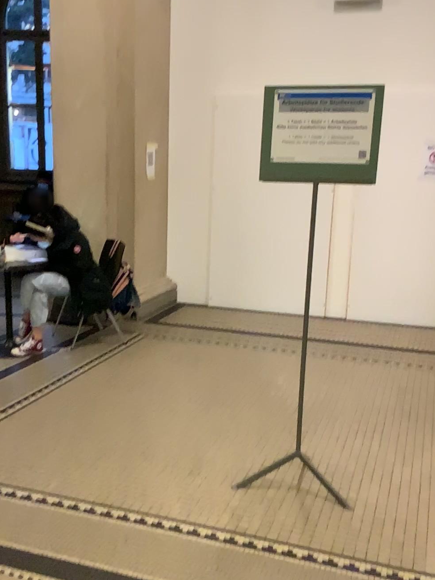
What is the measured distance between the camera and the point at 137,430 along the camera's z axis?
396cm

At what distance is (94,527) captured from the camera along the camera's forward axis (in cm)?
288

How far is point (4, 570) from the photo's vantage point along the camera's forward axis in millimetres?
2543

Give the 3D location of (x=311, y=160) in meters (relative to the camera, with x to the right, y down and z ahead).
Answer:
(0.40, -0.55, 3.08)

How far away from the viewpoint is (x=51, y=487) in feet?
10.5

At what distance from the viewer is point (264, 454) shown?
3713 mm

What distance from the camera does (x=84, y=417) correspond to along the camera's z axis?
412 centimetres

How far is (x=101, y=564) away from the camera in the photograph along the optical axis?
262cm

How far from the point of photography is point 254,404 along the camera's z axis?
4.47 metres

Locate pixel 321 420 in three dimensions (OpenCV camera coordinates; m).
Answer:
(0.62, 0.78, 4.22)

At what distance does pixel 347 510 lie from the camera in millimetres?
3130
